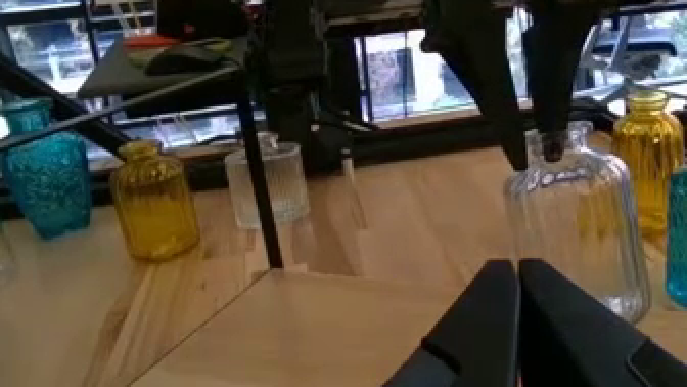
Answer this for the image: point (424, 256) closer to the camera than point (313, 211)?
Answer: yes
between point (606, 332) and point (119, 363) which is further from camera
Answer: point (119, 363)
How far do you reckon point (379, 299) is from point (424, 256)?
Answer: 14.9 centimetres
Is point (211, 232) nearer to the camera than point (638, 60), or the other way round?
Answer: point (211, 232)
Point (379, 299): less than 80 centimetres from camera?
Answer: yes
